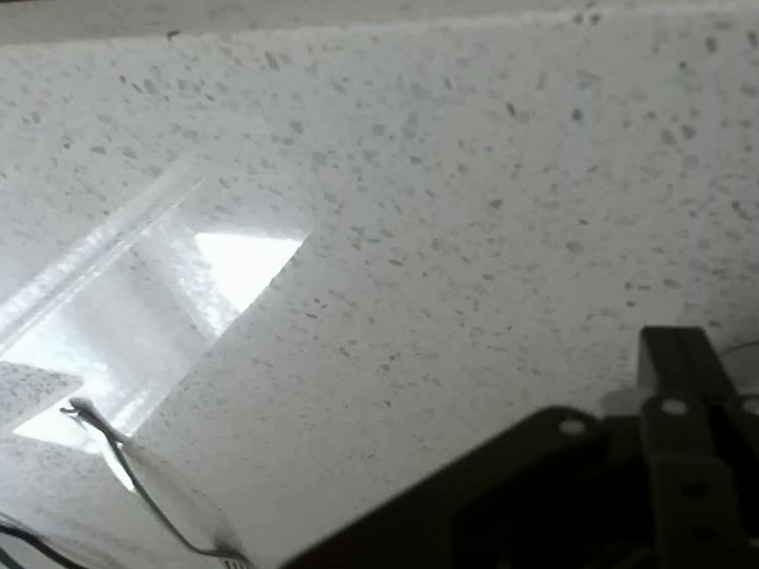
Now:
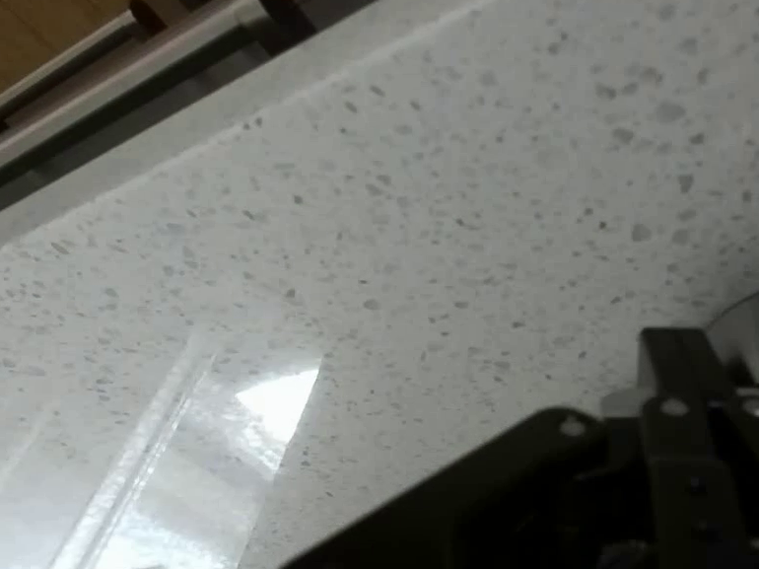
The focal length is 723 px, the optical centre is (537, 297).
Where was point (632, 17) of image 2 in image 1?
out of view
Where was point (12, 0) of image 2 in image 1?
out of view
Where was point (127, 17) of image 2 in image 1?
out of view
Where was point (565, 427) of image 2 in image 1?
on the gripper
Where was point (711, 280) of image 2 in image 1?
out of view
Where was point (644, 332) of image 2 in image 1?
on the gripper
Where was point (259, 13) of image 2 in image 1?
out of view
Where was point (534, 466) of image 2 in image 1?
on the gripper
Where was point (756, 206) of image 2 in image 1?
out of view
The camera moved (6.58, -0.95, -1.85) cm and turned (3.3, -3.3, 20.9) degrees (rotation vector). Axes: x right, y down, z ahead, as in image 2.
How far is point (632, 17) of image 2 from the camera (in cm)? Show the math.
In image 1: out of view, so can't triangulate
Depth ≈ 14.0 cm
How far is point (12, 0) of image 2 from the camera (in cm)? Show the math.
In image 1: out of view, so can't triangulate
Depth ≈ 120.3 cm
